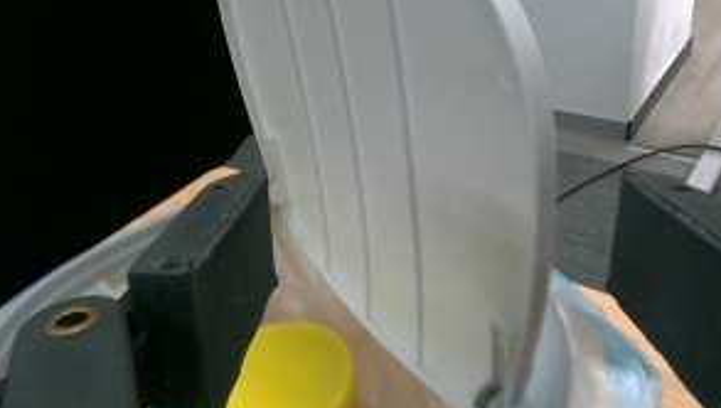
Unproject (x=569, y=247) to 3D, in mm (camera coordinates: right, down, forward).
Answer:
(554, 113, 1384)

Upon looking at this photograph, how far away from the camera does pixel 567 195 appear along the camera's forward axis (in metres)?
1.540

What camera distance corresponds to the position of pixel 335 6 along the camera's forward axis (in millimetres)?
148

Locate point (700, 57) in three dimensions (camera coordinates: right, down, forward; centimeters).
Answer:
(136.0, -58.5, 201.5)

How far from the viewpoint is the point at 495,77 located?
0.345 ft

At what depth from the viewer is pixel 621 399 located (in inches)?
7.56

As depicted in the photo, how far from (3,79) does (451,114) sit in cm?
100.3

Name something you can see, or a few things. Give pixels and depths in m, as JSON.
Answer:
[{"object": "lid", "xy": [392, 148], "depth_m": 0.152}]

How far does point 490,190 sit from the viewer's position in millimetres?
119

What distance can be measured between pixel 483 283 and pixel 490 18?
0.066 metres

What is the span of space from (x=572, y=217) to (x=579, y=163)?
25.8 centimetres

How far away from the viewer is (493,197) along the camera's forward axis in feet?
0.392

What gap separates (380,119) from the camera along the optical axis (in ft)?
0.499

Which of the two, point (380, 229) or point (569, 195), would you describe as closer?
point (380, 229)

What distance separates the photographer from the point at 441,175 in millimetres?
135

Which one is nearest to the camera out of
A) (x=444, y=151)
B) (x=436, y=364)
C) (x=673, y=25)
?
(x=444, y=151)

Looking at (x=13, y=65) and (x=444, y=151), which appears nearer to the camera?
(x=444, y=151)

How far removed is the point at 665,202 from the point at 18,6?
105.8 cm
